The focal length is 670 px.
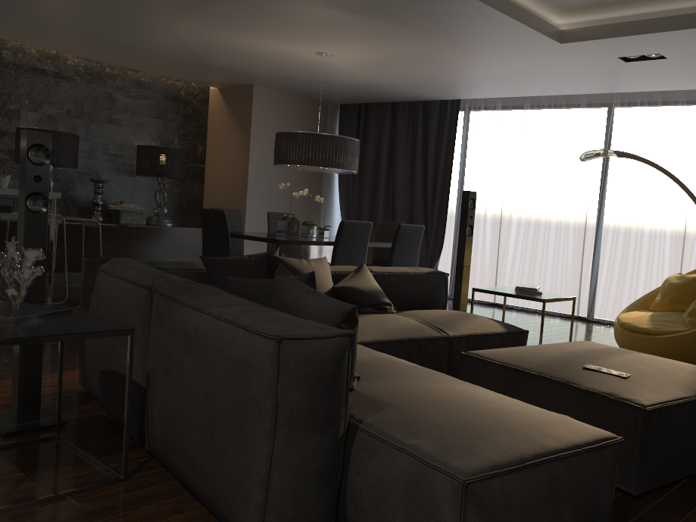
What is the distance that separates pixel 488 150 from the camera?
326 inches

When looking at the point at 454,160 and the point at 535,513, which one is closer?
the point at 535,513

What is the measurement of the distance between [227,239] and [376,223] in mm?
3799

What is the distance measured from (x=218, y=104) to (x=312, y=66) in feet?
7.79

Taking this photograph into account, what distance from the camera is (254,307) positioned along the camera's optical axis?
2284 millimetres

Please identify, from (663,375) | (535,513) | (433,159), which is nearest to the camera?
(535,513)

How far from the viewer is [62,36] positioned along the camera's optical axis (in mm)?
6831

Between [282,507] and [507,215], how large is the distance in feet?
21.9

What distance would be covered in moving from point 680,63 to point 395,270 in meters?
3.10

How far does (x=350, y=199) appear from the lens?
379 inches

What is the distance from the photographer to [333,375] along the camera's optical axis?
1971mm

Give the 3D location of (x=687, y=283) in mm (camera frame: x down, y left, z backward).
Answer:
(178, -2660, -4988)

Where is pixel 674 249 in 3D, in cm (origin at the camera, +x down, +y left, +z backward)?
(-12, -348, -680)

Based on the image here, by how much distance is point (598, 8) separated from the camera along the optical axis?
4.80 m

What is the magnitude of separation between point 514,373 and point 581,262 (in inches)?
192

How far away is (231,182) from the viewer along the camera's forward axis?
876 centimetres

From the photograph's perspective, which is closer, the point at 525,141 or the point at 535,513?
the point at 535,513

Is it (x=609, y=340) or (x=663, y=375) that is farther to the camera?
(x=609, y=340)

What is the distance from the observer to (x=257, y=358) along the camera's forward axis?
196cm

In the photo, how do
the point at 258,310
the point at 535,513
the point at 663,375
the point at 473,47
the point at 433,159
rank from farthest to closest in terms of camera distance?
1. the point at 433,159
2. the point at 473,47
3. the point at 663,375
4. the point at 258,310
5. the point at 535,513

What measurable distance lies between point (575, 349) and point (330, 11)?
315 centimetres

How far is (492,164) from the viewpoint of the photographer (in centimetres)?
821

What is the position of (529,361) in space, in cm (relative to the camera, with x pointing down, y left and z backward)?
(47, -85, -306)
